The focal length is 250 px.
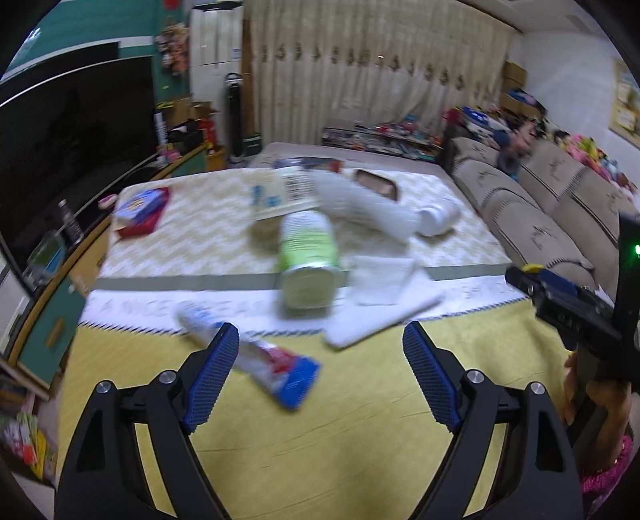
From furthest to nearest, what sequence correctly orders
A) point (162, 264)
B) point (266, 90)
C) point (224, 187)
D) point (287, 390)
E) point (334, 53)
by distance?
point (266, 90) > point (334, 53) > point (224, 187) > point (162, 264) > point (287, 390)

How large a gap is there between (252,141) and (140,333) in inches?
102.73

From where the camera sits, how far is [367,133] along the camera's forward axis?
230.5 centimetres

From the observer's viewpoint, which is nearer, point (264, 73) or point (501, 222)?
point (501, 222)

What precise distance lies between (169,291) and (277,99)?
279.7 cm

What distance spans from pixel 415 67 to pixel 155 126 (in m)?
2.584

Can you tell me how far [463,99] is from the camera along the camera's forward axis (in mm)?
1991

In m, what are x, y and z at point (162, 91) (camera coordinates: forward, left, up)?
(1.463, 1.387, 1.535)

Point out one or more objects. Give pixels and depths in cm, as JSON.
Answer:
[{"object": "green-labelled can", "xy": [308, 256], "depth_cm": 19.9}, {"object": "white folded cloth", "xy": [380, 296], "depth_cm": 23.5}]

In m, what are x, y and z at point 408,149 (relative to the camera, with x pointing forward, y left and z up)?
(2.235, -0.945, 1.187)

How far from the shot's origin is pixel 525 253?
956 mm

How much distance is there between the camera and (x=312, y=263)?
19.2 cm

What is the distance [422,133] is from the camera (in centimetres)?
228.6

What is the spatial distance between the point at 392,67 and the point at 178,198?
276.1cm

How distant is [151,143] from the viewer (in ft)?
4.483

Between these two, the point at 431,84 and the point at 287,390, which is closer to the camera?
the point at 287,390

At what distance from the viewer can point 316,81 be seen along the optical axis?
2.147 metres

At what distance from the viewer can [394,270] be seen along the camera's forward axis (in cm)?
24.9
